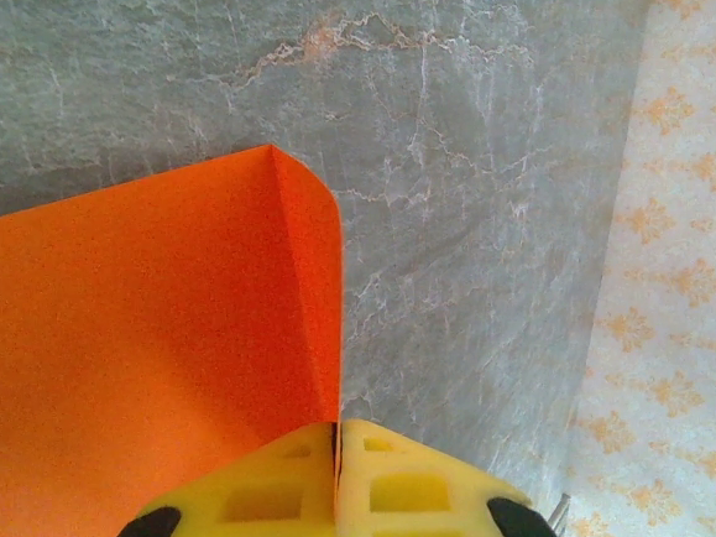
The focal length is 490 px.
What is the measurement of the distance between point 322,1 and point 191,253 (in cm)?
8.3

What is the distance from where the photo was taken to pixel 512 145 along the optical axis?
280 millimetres

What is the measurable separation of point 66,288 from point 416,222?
140 mm

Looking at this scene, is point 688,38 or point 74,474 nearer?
point 74,474

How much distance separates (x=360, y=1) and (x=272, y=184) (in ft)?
0.232

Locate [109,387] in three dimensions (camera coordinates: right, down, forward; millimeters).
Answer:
(-53, 25, 101)

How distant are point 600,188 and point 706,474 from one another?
38.3 centimetres

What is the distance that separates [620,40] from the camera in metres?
0.471

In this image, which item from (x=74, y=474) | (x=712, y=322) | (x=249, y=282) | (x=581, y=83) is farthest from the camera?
(x=712, y=322)

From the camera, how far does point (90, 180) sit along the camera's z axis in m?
0.094

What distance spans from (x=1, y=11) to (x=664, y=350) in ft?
2.342

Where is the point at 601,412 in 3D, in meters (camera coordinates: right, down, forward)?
(0.326, 0.193, 0.658)

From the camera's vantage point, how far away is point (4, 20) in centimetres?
7.9

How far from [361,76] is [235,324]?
9.1 cm

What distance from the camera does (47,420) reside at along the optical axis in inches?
3.65

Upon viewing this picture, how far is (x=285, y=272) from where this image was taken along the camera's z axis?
13.5 cm

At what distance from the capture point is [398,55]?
174mm

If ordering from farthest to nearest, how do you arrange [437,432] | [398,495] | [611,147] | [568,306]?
[611,147] → [568,306] → [437,432] → [398,495]

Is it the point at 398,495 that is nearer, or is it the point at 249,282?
the point at 398,495

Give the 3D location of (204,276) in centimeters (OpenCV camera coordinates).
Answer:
(-3.7, 0.2, 11.5)

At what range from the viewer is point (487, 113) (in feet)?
0.804

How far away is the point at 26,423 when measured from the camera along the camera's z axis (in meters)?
0.090
